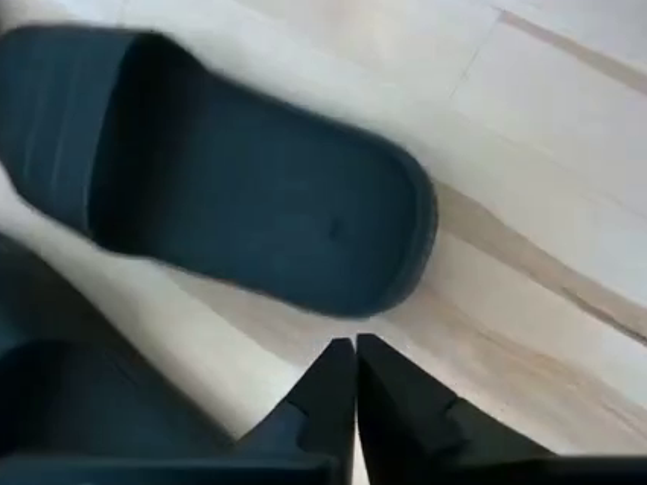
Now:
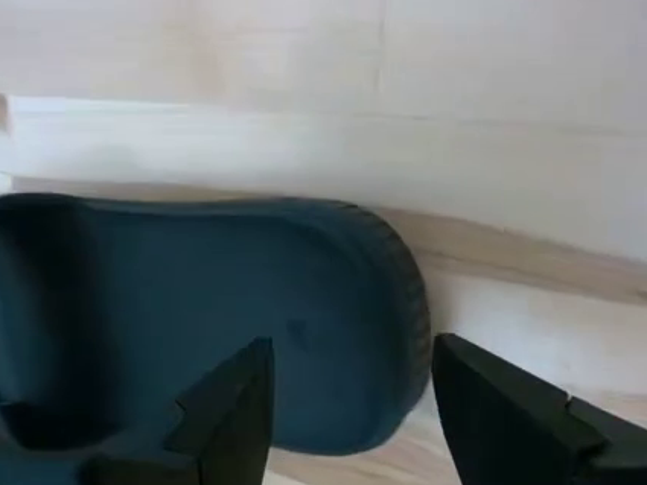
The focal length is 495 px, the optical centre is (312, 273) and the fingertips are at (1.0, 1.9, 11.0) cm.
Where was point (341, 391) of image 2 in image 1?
[354, 278]
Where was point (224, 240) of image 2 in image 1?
[310, 142]
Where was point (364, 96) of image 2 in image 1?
[446, 93]
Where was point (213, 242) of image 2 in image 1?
[300, 140]
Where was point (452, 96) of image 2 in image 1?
[505, 119]
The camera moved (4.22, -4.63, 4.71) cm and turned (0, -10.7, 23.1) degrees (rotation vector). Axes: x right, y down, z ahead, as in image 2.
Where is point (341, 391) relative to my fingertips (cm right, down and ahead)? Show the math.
In image 1: (354, 278)
Lens distortion: small
Corrected for the turn = (354, 278) rotated by (0, 10.7, -23.1) degrees = (446, 242)
Parallax in y = 242 - 391 = -149 px
Pixels from centre = 242 - 273 = -31 px
Depth = (focal length * move down - pixels from centre * move ahead) / parallax = (495 * (-4.63) - (-31) * 4.71) / (-149) = (-2291.85 - (-146.01)) / (-149) = -2145.84 / (-149) = 14.4 cm
Right of the camera = (x - centre x) * depth / focal length = (341 - 312) * 14.4 / 495 = 0.8 cm
Down from the camera = (y - centre y) * depth / focal length = (391 - 273) * 14.4 / 495 = 3.4 cm
From the fingertips = (right, down, depth) - fingertips = (0.8, 3.4, 14.4) - (1.0, 1.9, 11.0) = (-0.2, 1.5, 3.4) cm
Between the fingers? no
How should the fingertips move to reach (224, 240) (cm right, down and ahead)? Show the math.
In image 1: (310, 142)
Lens distortion: small
Corrected for the turn = (310, 142) rotated by (0, 10.7, -23.1) degrees = (349, 134)
Parallax in x = 349 - 224 = 125 px
Pixels from centre = 349 - 312 = 37 px
Depth = (focal length * move right - pixels from centre * move ahead) / parallax = (495 * 4.22 - 37 * 4.71) / 125 = (2088.9 - 174.27) / 125 = 1914.63 / 125 = 15.3 cm
Right of the camera = (x - centre x) * depth / focal length = (224 - 312) * 15.3 / 495 = -2.7 cm
Down from the camera = (y - centre y) * depth / focal length = (240 - 273) * 15.3 / 495 = -1.0 cm
From the fingertips = (right, down, depth) - fingertips = (-2.7, -1.0, 15.3) - (1.0, 1.9, 11.0) = (-3.7, -2.9, 4.3) cm
Between the fingers? no
